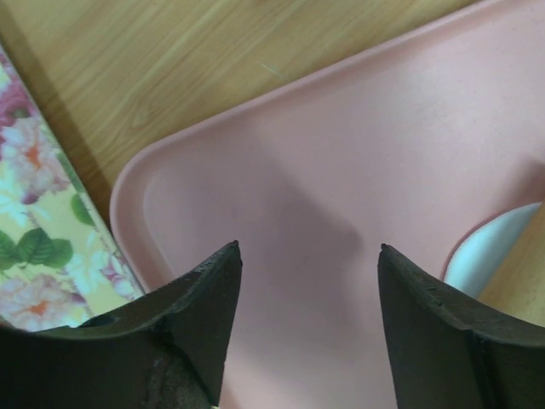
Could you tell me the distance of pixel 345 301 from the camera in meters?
0.173

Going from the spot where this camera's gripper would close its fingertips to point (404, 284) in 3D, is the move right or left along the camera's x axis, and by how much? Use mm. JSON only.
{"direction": "right", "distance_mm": 23}

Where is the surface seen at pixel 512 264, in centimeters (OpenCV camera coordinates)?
(10.1, 2.5, 14.5)

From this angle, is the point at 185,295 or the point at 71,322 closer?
the point at 185,295

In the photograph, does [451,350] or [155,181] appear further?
[155,181]

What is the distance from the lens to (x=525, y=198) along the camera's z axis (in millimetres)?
154

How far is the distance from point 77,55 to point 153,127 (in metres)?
0.040

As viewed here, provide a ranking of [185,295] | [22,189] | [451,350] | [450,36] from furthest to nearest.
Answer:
1. [22,189]
2. [450,36]
3. [185,295]
4. [451,350]

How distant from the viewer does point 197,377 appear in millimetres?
92

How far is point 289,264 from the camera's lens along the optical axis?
17.0 cm

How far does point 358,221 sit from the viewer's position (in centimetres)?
16.3

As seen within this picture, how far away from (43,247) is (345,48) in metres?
0.157

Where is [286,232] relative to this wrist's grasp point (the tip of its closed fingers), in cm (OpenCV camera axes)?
(-0.9, -0.6, 1.8)

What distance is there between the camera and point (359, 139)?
0.154m

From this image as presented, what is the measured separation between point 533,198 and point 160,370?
0.544 ft

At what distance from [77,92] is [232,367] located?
14.3 centimetres

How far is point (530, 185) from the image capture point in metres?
0.153

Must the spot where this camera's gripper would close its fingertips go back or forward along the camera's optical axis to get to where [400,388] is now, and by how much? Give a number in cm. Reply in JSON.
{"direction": "back", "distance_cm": 4.3}

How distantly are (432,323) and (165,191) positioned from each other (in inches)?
4.83

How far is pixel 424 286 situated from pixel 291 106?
9.1cm

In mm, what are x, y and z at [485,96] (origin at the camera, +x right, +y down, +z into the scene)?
(90, -45, 145)

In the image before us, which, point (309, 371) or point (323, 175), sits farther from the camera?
point (309, 371)

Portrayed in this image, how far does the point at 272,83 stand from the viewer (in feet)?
0.504

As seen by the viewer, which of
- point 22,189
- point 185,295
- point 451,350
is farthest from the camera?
point 22,189

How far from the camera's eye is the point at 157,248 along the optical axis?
17.2 centimetres

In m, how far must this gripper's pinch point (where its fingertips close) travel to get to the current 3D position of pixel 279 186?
0.032

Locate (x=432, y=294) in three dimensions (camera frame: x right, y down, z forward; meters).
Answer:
(0.041, 0.023, 0.090)
